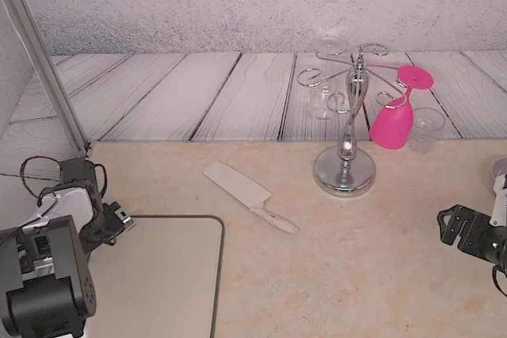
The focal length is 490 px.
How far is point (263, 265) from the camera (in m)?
1.010
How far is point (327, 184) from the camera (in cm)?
114.2
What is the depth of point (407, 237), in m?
1.058
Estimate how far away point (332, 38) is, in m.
1.053
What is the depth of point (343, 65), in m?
0.954
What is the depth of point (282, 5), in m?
0.999
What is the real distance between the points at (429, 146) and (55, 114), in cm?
90.3
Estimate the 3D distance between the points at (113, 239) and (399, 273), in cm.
57.6
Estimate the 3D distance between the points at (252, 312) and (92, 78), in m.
0.647
